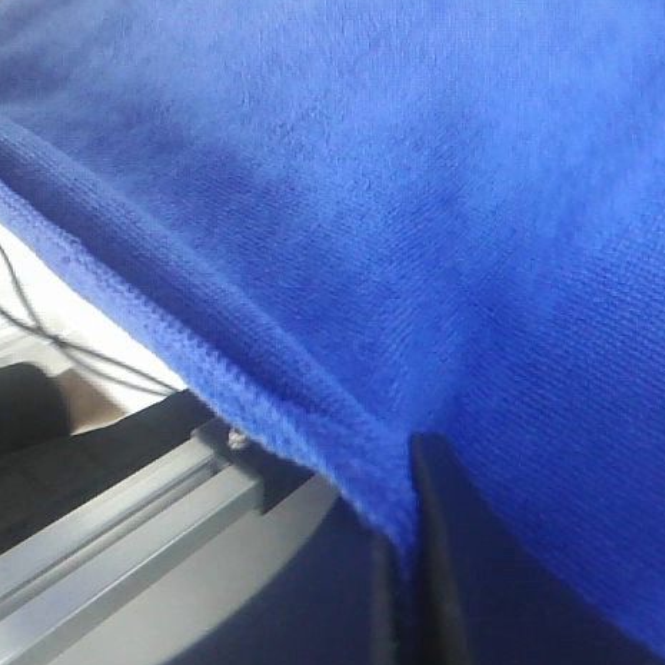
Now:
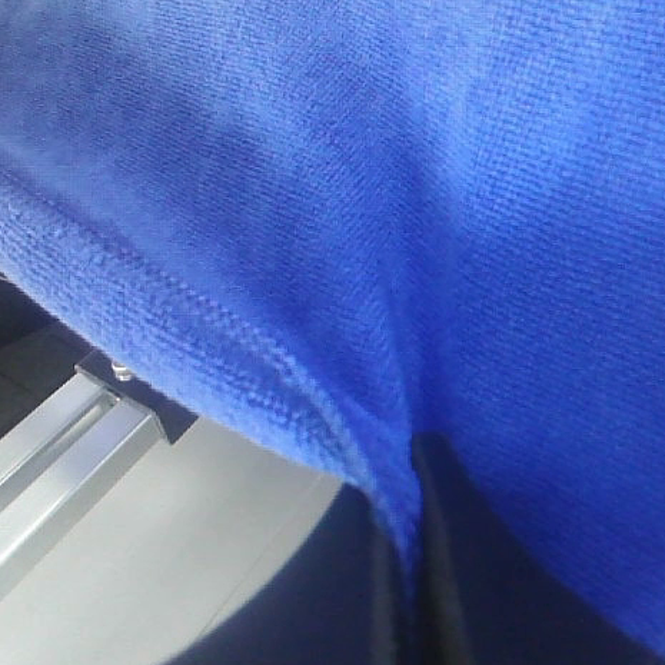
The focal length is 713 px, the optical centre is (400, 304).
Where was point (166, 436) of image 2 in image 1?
[262, 504]
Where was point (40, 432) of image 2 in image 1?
[150, 485]
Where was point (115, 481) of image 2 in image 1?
[210, 537]
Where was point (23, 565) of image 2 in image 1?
[124, 596]
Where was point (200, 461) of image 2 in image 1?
[283, 536]
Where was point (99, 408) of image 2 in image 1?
[206, 472]
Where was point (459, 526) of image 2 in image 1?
on the gripper
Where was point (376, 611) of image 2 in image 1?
on the gripper
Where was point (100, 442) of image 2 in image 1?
[207, 499]
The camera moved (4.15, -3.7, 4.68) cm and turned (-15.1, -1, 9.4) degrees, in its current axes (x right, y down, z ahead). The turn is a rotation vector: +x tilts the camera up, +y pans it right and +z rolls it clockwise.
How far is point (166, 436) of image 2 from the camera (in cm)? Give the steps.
In image 1: (262, 504)
Lens distortion: small
Corrected for the turn = (262, 504) rotated by (15.1, 1, -9.4) degrees = (298, 329)
Disparity in x = 298 − 166 = 132 px
Pixels from centre = 298 − 400 = -102 px
Depth = (focal length × move right − pixels from centre × move ahead) ÷ disparity = (713 × 4.15 − (-102) × 4.68) ÷ 132 = (2958.95 − (-477.36)) ÷ 132 = 3436.31 ÷ 132 = 26.0 cm
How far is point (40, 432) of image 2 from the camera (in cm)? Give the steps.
In image 1: (150, 485)
Lens distortion: small
Corrected for the turn = (150, 485) rotated by (15.1, 1, -9.4) degrees = (189, 329)
Disparity in x = 189 − 40 = 149 px
Pixels from centre = 189 − 400 = -211 px
Depth = (focal length × move right − pixels from centre × move ahead) ÷ disparity = (713 × 4.15 − (-211) × 4.68) ÷ 149 = (2958.95 − (-987.48)) ÷ 149 = 3946.43 ÷ 149 = 26.5 cm
